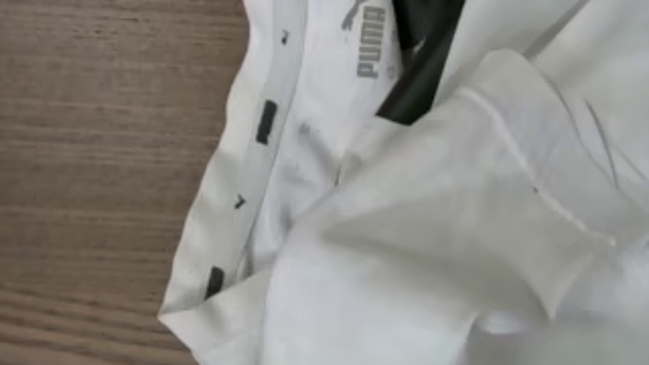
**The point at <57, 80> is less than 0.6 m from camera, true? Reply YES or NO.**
YES

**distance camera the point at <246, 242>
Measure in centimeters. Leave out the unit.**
22.6

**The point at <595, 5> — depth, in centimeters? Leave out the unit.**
19.6

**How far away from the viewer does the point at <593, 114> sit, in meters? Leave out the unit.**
0.197

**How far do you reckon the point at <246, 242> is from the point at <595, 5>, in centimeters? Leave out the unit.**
13.6

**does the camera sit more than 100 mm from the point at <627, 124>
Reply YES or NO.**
YES

